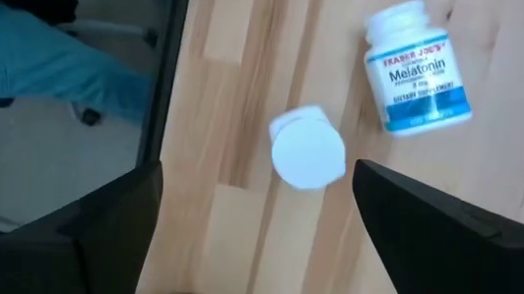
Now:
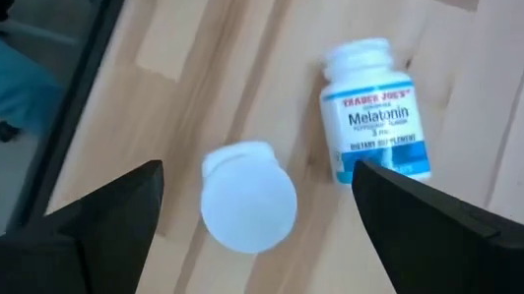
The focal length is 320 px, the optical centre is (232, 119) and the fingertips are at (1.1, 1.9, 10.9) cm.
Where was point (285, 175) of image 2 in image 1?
[334, 129]
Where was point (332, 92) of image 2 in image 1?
[373, 55]
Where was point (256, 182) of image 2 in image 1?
[312, 137]
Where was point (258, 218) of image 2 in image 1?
[317, 163]
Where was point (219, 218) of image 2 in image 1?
[288, 166]
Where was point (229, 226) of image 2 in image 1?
[296, 170]
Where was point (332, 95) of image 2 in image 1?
[373, 58]
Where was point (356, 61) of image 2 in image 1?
[393, 25]
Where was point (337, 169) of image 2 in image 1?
[384, 120]
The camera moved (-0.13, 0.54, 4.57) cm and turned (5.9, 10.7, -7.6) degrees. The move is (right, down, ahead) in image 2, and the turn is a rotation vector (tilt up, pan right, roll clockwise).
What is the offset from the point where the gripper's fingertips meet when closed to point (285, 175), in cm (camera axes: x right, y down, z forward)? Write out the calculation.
In image 1: (334, 129)
Lens distortion: small
With the camera's turn undone = (334, 129) rotated by (-5.9, -10.7, 7.6) degrees = (268, 170)
Shift in x = 268 - 285 = -17 px
Pixels from centre = 268 - 232 = 36 px
Depth = (focal length * move right - pixels from centre * move ahead) / shift = (320 * (-0.13) - 36 * 4.57) / (-17) = (-41.6 - 164.52) / (-17) = -206.12 / (-17) = 12.1 cm
Right of the camera = (x - centre x) * depth / focal length = (285 - 232) * 12.1 / 320 = 2.0 cm
Down from the camera = (y - centre y) * depth / focal length = (175 - 119) * 12.1 / 320 = 2.1 cm
Offset = (right, down, depth) - fingertips = (2.0, 2.1, 12.1) - (1.1, 1.9, 10.9) = (0.9, 0.2, 1.2) cm
Is that point where the fingertips would close? maybe
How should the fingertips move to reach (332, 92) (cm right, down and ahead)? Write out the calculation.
In image 1: (373, 55)
Lens distortion: small
With the camera's turn undone = (373, 55) rotated by (-5.9, -10.7, 7.6) degrees = (310, 105)
Shift in x = 310 - 332 = -22 px
Pixels from centre = 310 - 232 = 78 px
Depth = (focal length * move right - pixels from centre * move ahead) / shift = (320 * (-0.13) - 78 * 4.57) / (-22) = (-41.6 - 356.46) / (-22) = -398.06 / (-22) = 18.1 cm
Right of the camera = (x - centre x) * depth / focal length = (332 - 232) * 18.1 / 320 = 5.7 cm
Down from the camera = (y - centre y) * depth / focal length = (92 - 119) * 18.1 / 320 = -1.5 cm
Offset = (right, down, depth) - fingertips = (5.7, -1.5, 18.1) - (1.1, 1.9, 10.9) = (4.6, -3.4, 7.2) cm
Is that point where the fingertips would close? no
